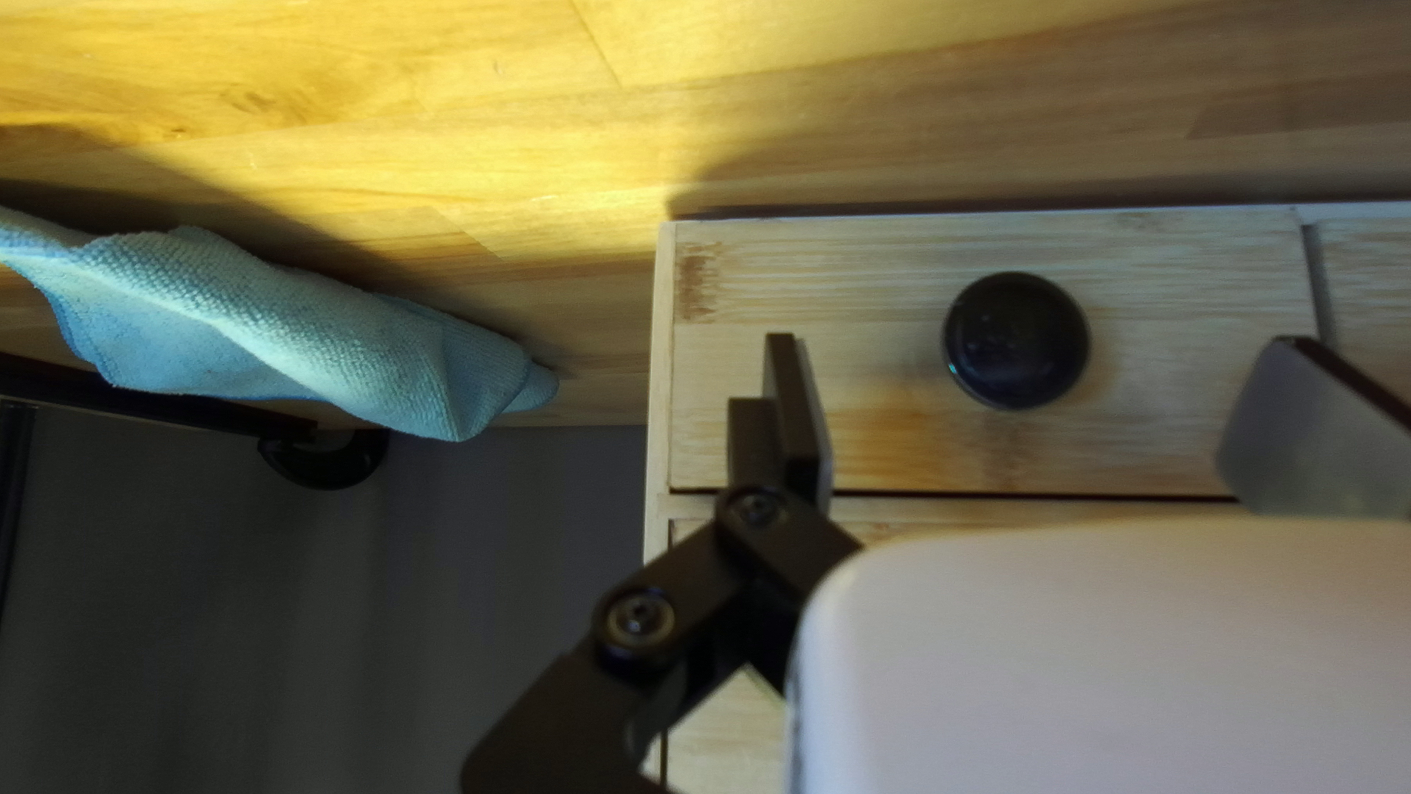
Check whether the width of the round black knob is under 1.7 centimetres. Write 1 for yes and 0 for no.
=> 0
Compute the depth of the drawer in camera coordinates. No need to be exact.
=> 20 centimetres
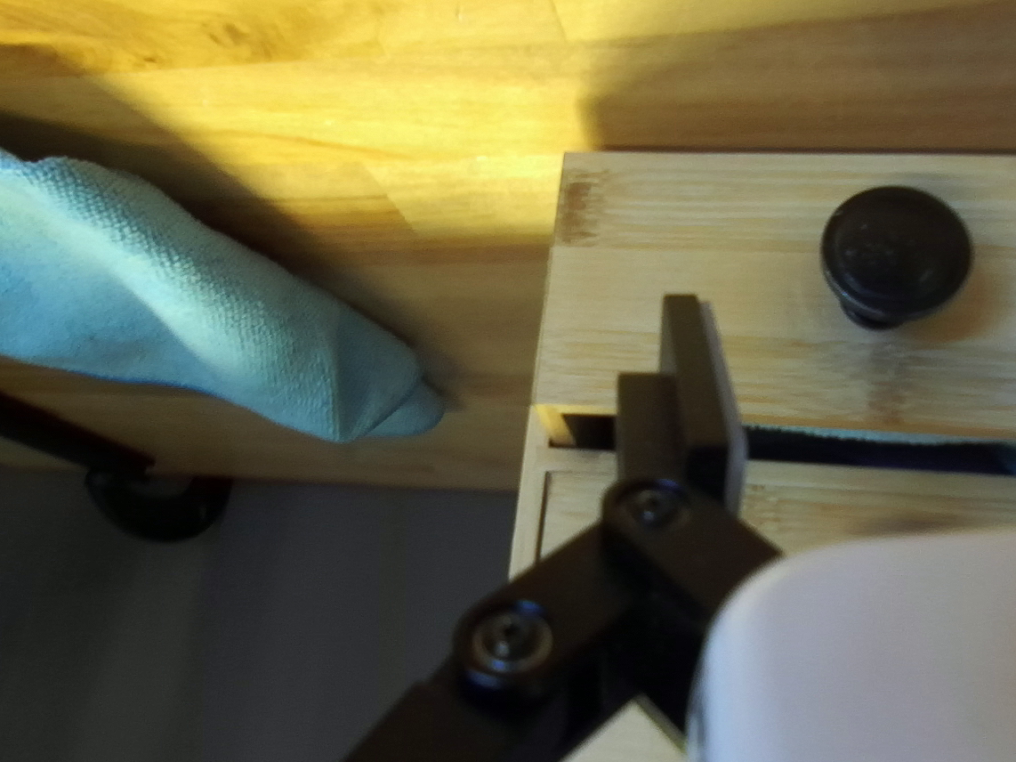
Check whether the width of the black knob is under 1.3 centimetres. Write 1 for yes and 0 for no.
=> 0
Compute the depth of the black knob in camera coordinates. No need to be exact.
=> 19 centimetres
